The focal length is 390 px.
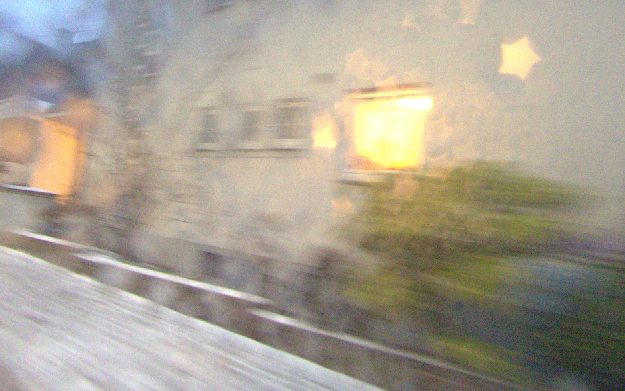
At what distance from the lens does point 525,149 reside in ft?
15.0

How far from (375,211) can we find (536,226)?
1.19 m

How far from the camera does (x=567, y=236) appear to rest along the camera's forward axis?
289cm

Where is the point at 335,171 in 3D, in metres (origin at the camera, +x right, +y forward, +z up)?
(0.34, 5.90, 0.34)

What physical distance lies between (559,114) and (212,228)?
554 cm

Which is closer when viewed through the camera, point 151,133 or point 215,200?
point 215,200

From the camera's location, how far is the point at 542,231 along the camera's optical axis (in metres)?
2.86

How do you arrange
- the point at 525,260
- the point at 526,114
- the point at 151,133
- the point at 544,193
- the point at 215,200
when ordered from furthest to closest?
the point at 151,133 > the point at 215,200 > the point at 526,114 > the point at 525,260 > the point at 544,193

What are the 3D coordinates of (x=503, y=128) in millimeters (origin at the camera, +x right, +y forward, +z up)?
(2231, 4723, 755)

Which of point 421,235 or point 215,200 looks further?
point 215,200

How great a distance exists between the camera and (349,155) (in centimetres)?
588

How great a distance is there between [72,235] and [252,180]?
3201mm

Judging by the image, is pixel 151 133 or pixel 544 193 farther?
pixel 151 133

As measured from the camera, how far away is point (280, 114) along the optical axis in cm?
656

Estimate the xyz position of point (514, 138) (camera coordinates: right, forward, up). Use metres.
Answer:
(2.32, 4.66, 0.63)

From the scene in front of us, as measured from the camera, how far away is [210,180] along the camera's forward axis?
740 centimetres

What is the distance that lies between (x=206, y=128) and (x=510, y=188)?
231 inches

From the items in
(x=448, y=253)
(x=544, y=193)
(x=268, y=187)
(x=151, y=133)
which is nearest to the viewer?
(x=544, y=193)

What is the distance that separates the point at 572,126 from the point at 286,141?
154 inches

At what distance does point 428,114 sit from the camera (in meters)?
5.22

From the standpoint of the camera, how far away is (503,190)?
3.30m

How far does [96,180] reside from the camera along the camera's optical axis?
32.0ft

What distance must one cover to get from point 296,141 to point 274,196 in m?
0.95
